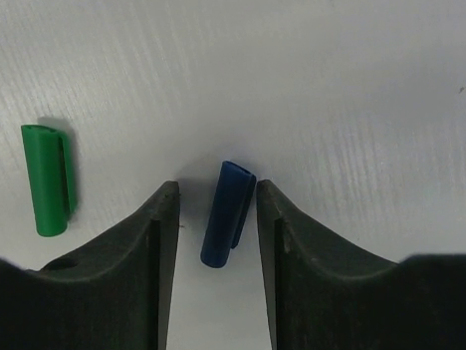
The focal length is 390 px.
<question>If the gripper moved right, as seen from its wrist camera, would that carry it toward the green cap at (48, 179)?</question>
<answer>no</answer>
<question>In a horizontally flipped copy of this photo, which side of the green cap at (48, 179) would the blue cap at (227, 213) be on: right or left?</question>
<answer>left</answer>
